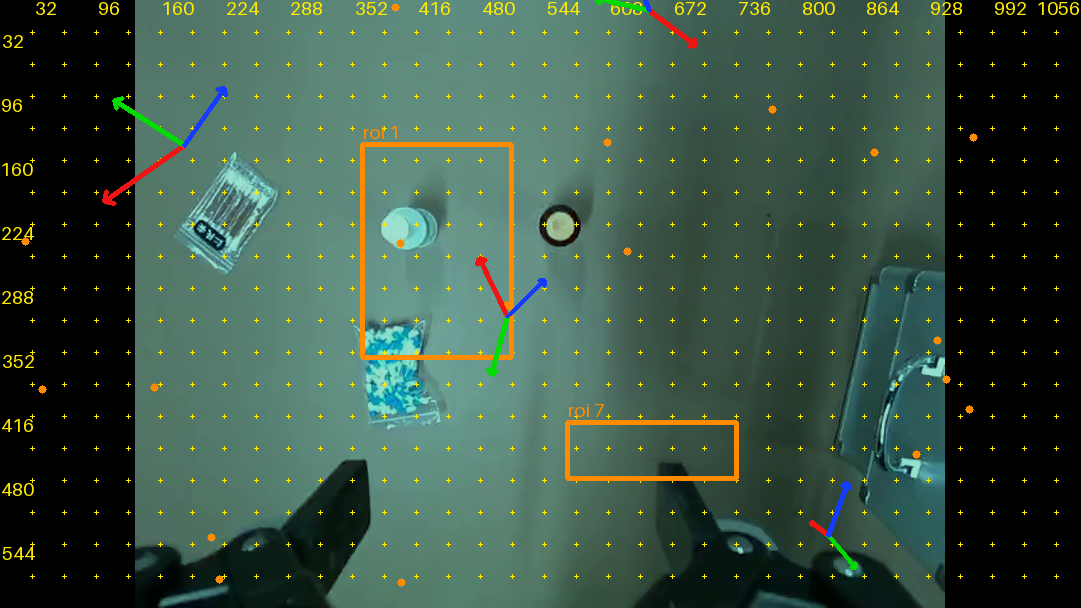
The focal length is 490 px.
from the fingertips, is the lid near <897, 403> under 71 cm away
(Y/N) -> Y
